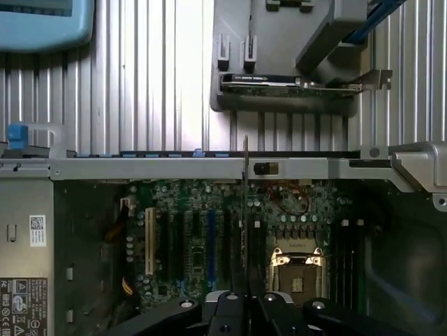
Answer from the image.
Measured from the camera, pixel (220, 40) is 36.0cm away.
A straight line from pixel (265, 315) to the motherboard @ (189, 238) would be 29.5cm long.
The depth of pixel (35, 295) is 22.2cm.
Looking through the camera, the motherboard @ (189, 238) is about 37.3cm away.
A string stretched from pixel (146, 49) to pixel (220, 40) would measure 11.0cm.
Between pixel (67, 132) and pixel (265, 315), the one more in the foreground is pixel (265, 315).
